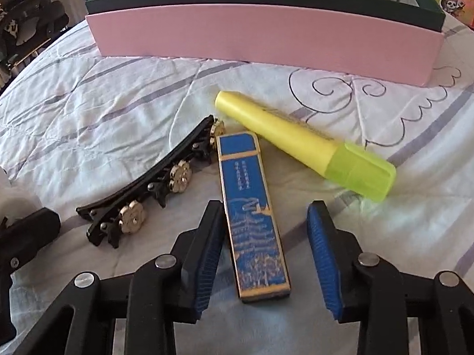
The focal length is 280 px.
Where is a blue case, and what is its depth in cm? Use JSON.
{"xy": [254, 214], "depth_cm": 10.8}
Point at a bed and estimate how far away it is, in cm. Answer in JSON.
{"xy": [473, 147], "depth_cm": 13.7}
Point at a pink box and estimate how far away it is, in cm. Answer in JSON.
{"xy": [265, 48], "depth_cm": 18.7}
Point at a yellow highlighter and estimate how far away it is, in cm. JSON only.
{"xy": [301, 142], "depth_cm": 12.6}
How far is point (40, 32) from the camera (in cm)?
118.6
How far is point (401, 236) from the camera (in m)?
0.110
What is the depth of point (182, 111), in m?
0.167
